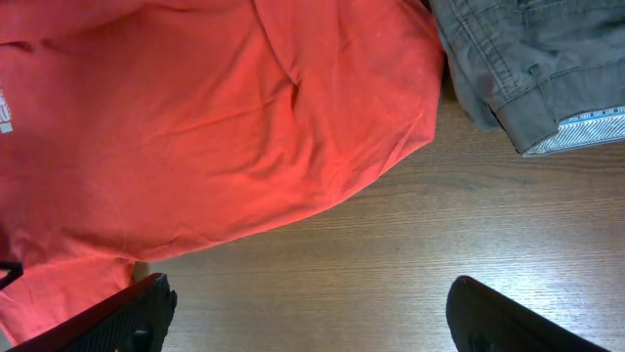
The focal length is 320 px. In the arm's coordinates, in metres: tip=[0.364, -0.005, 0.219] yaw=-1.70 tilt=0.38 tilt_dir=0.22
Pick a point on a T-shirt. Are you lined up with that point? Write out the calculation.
T-shirt: at (205, 115)
Spot straight below the gripper: (341, 193)
Gap right in the picture ≈ -0.142 m
Gap up in the picture ≈ 0.078 m
Picture right, in the arm's axes = (cos(yaw), sin(yaw)) = (cos(-1.70), sin(-1.70)) = (-0.129, -0.992)
Picture up, in the arm's axes = (-sin(yaw), cos(yaw)) = (0.992, -0.129)
Move = gap right × picture right + gap up × picture up = -0.142 × (-0.129, -0.992) + 0.078 × (0.992, -0.129) = (0.096, 0.131) m
Target = tip + move = (0.364, -0.005) + (0.096, 0.131) = (0.460, 0.126) m
Length of the move = √(0.096² + 0.131²) = 0.162 m
Lined up (within 0.02 m)? 0.162 ≥ 0.02, so no
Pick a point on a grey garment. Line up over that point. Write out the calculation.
Grey garment: at (534, 50)
Spot straight below the gripper: (341, 193)
Gap right in the picture ≈ 0.139 m
Gap up in the picture ≈ 0.114 m
Picture right, in the arm's axes = (cos(yaw), sin(yaw)) = (cos(-1.70), sin(-1.70)) = (-0.129, -0.992)
Picture up, in the arm's axes = (-sin(yaw), cos(yaw)) = (0.992, -0.129)
Move = gap right × picture right + gap up × picture up = 0.139 × (-0.129, -0.992) + 0.114 × (0.992, -0.129) = (0.095, -0.153) m
Target = tip + move = (0.364, -0.005) + (0.095, -0.153) = (0.459, -0.158) m
Length of the move = √(0.095² + (-0.153)²) = 0.180 m
Lined up before the move (within 0.02 m)? 0.180 ≥ 0.02, so no
